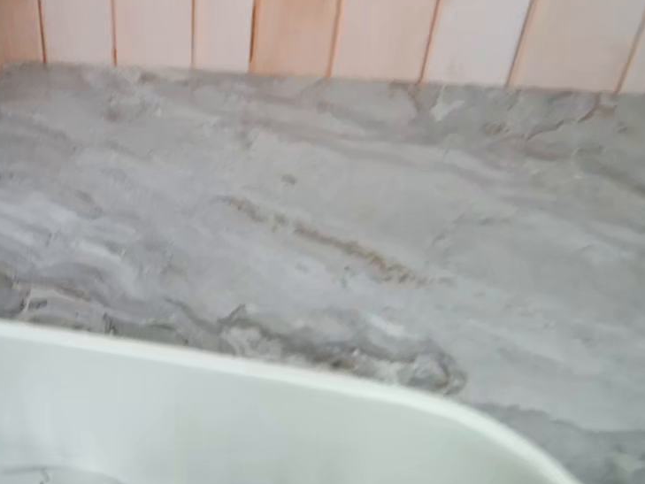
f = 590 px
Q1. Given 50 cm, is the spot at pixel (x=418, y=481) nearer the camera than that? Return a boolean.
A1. True

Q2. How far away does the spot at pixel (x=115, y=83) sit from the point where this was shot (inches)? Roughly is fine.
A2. 18 in

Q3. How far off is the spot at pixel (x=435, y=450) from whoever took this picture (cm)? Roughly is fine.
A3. 20 cm

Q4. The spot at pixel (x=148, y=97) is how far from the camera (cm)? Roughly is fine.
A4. 45 cm

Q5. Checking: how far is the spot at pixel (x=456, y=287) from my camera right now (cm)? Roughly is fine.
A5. 34 cm

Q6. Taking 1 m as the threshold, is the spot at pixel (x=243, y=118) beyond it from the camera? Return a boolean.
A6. False

